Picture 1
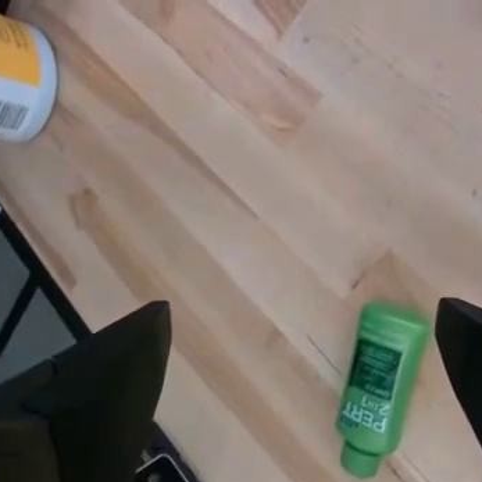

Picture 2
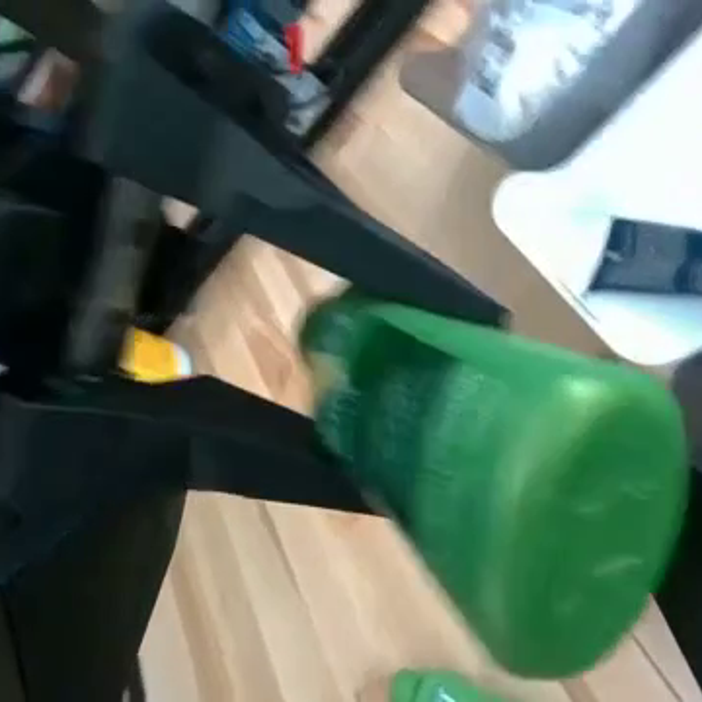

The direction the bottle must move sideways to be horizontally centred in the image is left.
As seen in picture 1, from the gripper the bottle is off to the right.
